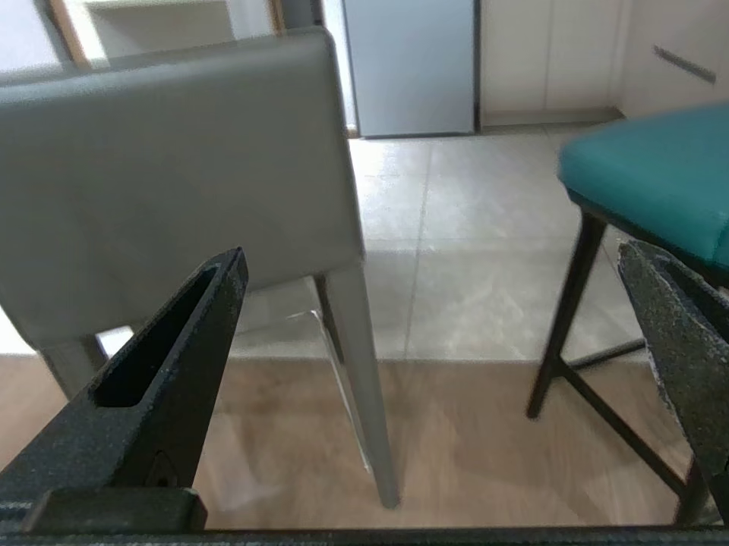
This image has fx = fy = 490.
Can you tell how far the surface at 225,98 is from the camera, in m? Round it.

0.46 m

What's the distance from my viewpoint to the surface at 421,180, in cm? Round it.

211 cm

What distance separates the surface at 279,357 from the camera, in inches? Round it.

50 in

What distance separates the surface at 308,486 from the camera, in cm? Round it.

95 cm

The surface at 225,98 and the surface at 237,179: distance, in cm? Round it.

8 cm

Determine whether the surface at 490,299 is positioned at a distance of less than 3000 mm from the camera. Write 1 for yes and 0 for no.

1

